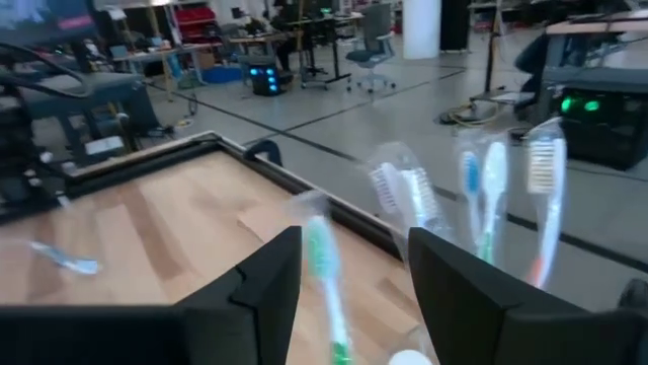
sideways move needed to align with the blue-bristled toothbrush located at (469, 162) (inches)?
That's 3.5 in right.

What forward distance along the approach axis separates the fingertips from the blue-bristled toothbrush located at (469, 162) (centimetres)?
Close to 11.8 cm.

